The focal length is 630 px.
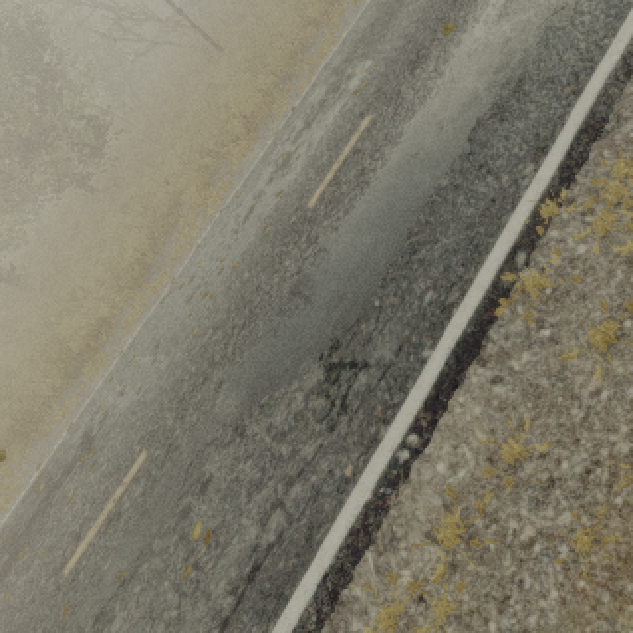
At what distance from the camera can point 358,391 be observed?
5.47 meters

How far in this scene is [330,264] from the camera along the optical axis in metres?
6.92

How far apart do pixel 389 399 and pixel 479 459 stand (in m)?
1.01

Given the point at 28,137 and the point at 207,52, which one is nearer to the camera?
the point at 28,137

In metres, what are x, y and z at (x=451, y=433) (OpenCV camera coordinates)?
(1.00, 0.84, 4.61)

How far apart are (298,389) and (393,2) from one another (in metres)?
7.36

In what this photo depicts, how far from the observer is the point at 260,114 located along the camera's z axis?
43.4ft

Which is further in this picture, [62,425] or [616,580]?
[62,425]

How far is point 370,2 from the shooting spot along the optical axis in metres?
11.5

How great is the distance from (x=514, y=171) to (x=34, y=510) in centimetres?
829

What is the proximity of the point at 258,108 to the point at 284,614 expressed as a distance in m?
10.5

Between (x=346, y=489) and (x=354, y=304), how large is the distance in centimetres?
186

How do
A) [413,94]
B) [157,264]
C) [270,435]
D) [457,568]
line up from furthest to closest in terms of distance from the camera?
[157,264]
[413,94]
[270,435]
[457,568]

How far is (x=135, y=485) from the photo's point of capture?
769 cm

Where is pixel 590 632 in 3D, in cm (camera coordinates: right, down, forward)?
(141, 161, 321)

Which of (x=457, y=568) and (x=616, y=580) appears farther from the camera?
(x=457, y=568)

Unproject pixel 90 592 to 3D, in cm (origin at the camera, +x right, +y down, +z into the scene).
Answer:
(-221, 275, 716)

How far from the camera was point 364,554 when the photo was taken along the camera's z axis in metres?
4.68

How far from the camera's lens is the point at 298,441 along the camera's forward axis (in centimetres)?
575

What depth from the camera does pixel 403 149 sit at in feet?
23.0

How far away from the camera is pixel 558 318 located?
4375 mm

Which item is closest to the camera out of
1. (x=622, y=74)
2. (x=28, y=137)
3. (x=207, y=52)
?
(x=622, y=74)

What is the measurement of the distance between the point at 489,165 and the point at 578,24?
5.72 feet
